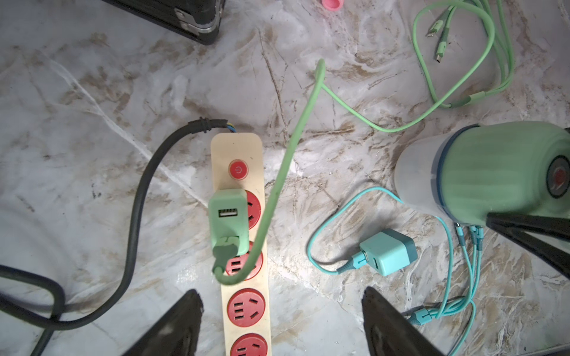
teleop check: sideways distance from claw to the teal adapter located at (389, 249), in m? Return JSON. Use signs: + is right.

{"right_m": 0.118}

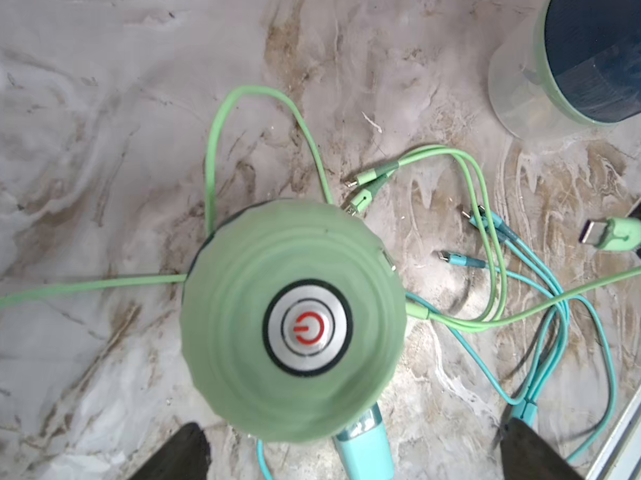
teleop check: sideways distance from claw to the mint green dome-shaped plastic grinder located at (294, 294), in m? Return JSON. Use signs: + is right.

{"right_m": -0.018}

